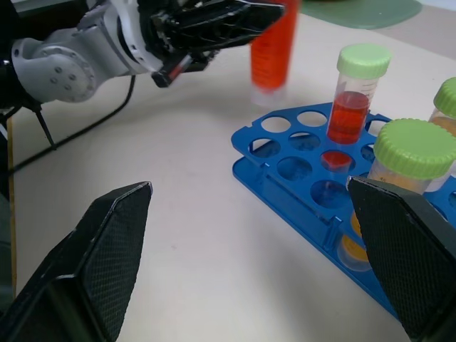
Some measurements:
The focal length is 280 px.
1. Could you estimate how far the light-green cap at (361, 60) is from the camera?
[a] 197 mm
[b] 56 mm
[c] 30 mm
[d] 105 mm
a
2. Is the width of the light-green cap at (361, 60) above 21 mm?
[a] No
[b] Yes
b
